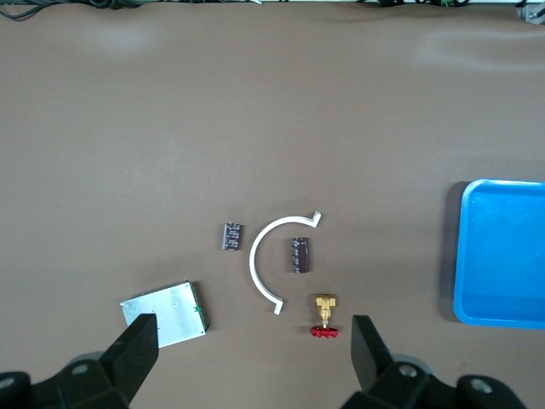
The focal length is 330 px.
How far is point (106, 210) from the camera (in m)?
0.616
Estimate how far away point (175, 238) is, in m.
0.617
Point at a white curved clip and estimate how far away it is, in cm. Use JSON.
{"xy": [294, 219], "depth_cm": 59.2}
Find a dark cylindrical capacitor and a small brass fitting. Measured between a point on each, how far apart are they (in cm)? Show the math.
Dark cylindrical capacitor: pixel (300, 243), depth ≈ 58.8 cm
Small brass fitting: pixel (326, 302), depth ≈ 59.4 cm
Gap in the image plane ≈ 11.7 cm
Depth gap = 59.4 - 58.8 = 0.6 cm
Straight-line distance = √(gap in the image plane² + depth gap²) = √(11.7² + 0.6²) = 11.7 cm
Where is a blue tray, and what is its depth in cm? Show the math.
Pixel: (500, 264)
Opposite edges: (499, 181), (499, 325)
Size in pixels = 325 - 181 = 144 px
Physical size ≈ 26.0 cm
Distance from the camera = focal length × physical size / size in pixels = 330 × 26.0 / 144 = 59.6 cm
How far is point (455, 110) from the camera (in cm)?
60.7
